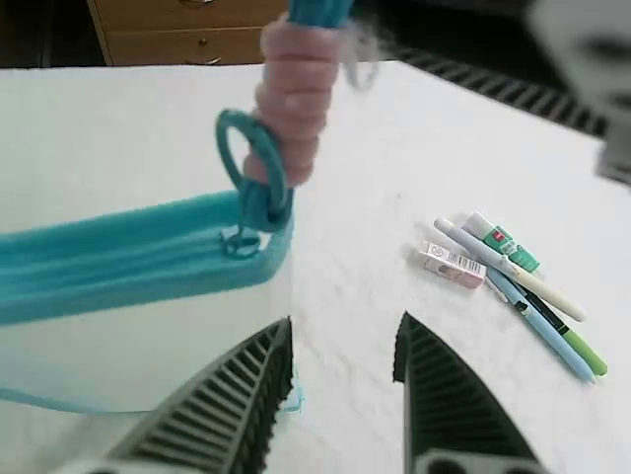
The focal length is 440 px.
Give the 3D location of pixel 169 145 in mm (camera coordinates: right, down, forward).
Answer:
(-170, -107, 518)

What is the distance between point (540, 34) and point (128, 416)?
0.376 metres

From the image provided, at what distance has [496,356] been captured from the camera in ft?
1.372

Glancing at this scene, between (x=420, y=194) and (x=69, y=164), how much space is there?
0.393 meters

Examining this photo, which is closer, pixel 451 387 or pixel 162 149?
pixel 451 387

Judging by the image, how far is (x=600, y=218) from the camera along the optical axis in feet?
1.732

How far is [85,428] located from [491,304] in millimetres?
378

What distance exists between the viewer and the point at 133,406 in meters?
0.361

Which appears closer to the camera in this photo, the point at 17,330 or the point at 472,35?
the point at 472,35

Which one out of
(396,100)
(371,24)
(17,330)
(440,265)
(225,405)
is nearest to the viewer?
(225,405)

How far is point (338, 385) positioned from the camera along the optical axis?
1.275 ft

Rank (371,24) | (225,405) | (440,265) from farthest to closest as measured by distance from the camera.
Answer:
(440,265), (371,24), (225,405)

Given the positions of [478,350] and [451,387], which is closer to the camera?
[451,387]

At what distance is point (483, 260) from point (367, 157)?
0.608 feet

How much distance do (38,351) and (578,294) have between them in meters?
0.515

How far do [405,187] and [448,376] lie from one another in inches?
16.92

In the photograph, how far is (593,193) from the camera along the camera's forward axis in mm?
550

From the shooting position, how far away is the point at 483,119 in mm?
603

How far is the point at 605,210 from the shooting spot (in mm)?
536

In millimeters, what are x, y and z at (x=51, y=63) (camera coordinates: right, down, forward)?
(-1120, -740, 1894)

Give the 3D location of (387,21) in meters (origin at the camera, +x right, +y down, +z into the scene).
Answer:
(0.020, -0.061, 0.125)

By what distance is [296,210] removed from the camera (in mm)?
487

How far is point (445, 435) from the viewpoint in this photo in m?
0.090
